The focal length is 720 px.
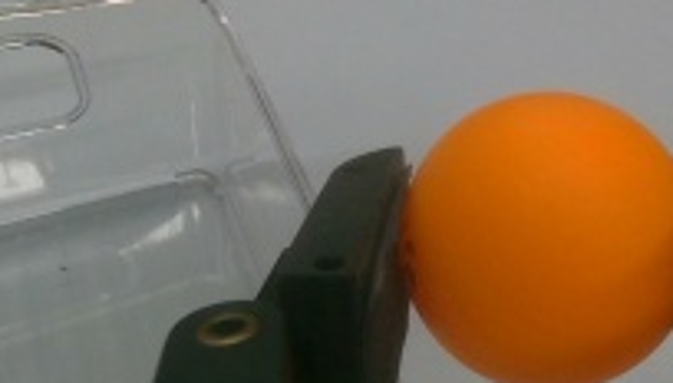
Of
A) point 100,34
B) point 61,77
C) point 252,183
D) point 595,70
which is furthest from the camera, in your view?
point 595,70

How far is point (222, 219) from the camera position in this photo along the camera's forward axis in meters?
0.244

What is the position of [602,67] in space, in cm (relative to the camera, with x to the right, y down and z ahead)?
(11.8, -5.5, 30.3)

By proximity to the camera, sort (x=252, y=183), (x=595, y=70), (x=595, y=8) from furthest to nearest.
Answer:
(x=595, y=8) → (x=595, y=70) → (x=252, y=183)

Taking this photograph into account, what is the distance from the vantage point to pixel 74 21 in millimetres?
192

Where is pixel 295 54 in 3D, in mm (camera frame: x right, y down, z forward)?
(-15, -55, 292)

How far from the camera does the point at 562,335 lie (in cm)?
7.6

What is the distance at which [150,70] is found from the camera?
0.224m

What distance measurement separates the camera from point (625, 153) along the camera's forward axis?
0.072 meters

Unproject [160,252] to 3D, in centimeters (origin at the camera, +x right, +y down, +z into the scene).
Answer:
(-5.3, 1.9, 23.6)

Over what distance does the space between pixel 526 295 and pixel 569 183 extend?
13mm

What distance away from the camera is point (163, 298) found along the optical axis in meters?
0.227

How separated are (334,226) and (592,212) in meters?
0.030

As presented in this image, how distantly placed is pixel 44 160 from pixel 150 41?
0.067 metres

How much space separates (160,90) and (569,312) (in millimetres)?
185

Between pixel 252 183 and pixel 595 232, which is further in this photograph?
pixel 252 183

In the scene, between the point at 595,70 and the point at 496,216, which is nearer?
the point at 496,216

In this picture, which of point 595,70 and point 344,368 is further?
point 595,70

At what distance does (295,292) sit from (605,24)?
293 mm

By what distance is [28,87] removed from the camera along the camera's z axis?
27.1cm

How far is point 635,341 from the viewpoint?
0.077 m

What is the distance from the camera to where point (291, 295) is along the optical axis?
75mm
